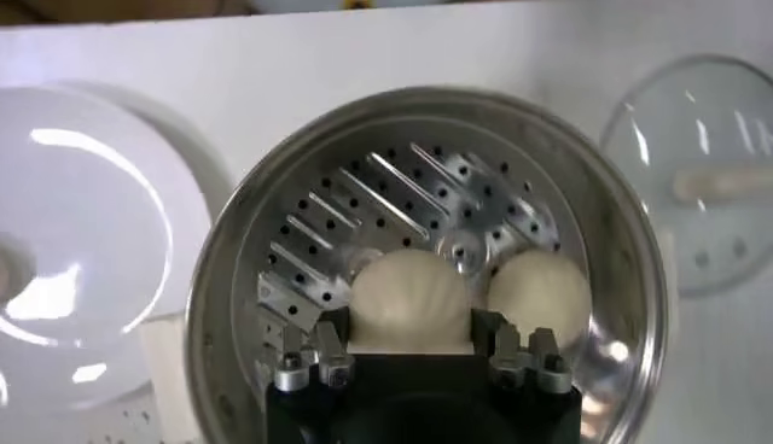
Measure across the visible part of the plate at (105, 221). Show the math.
True span ≈ 30.8 cm
Edges: (105, 103), (105, 401)
Span in the image = 401 - 103 = 298 px
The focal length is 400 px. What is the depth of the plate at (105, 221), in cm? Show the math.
Depth = focal length × true span / span in the image = 400 × 30.8 / 298 = 41.3 cm
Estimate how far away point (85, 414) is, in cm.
42.9
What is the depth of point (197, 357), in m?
0.231
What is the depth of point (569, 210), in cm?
31.2
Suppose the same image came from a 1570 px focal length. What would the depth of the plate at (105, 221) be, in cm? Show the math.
Depth = focal length × true span / span in the image = 1570 × 30.8 / 298 = 162.3 cm
